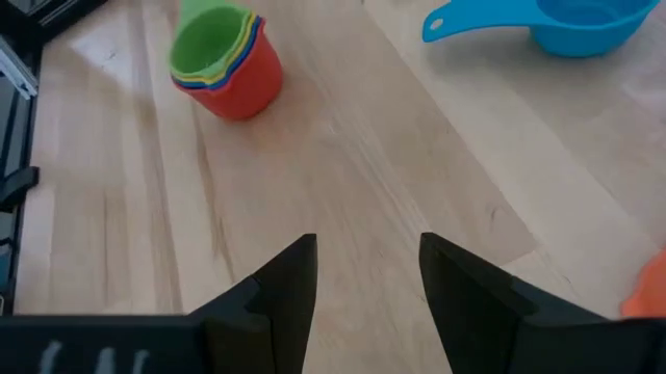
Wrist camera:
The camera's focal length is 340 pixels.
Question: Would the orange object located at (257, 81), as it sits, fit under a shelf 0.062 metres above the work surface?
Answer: yes

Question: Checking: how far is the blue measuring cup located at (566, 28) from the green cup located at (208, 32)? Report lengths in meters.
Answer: 0.259 metres

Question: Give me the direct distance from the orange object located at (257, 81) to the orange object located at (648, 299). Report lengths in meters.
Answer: 0.272 metres

